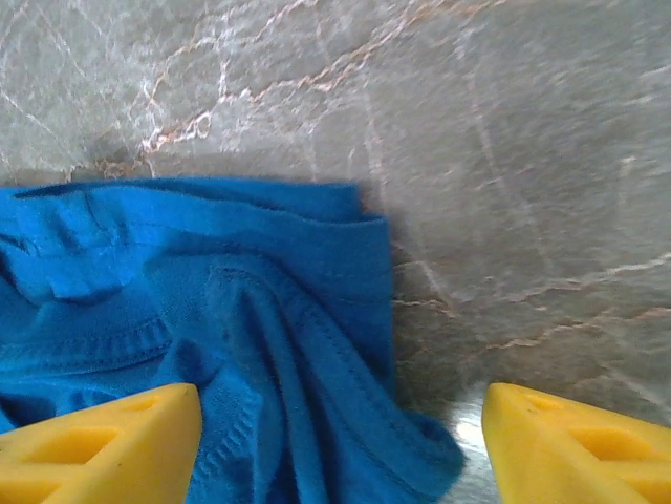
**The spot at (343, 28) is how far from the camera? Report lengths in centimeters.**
Approx. 9.2 centimeters.

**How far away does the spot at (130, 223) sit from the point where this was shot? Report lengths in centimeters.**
Approx. 11.9 centimeters.

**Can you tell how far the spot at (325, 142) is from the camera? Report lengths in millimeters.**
Approx. 99 millimeters.

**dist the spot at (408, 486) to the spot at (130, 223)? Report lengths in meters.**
Approx. 0.102 meters.

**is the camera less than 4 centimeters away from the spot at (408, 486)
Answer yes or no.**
No.

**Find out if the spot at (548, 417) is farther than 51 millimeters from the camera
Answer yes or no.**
Yes.

